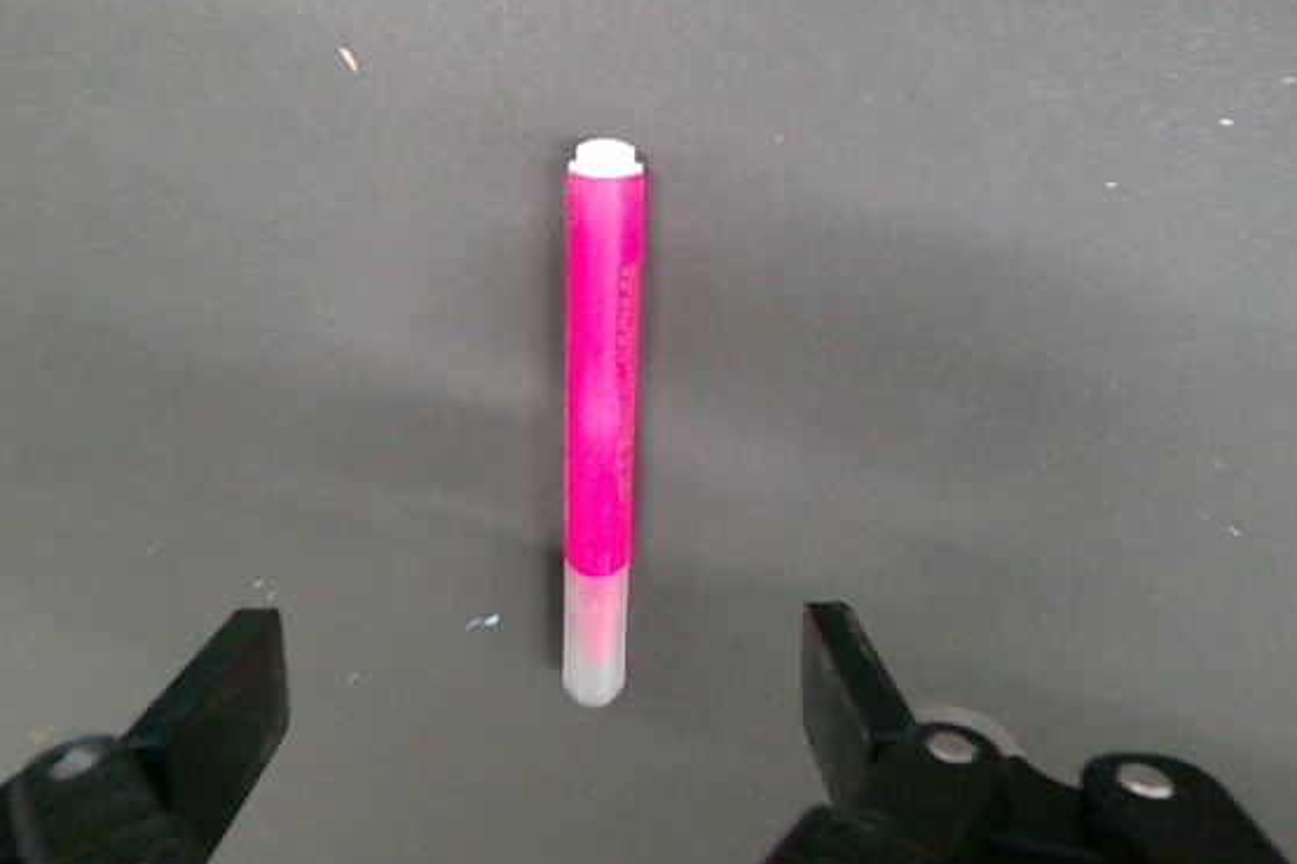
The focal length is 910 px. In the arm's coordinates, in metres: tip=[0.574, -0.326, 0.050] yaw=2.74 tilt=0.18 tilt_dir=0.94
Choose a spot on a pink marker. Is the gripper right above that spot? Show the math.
Pink marker: pixel (605, 183)
Going straight down, the gripper lands at: (566, 546)
Gap right in the image ≈ 0.010 m
Gap up in the image ≈ 0.082 m
Image right, in the arm's axes = (cos(yaw), sin(yaw)) = (cos(2.74), sin(2.74)) = (-0.920, 0.391)
Image up, in the arm's axes = (-sin(yaw), cos(yaw)) = (-0.391, -0.920)
Move = gap right × image right + gap up × image up = 0.010 × (-0.920, 0.391) + 0.082 × (-0.391, -0.920) = (-0.041, -0.072) m
Target = tip + move = (0.574, -0.326) + (-0.041, -0.072) = (0.533, -0.398) m
Length of the move = √((-0.041)² + (-0.072)²) = 0.083 m
Lined up (within 0.02 m)? 0.083 ≥ 0.02, so no
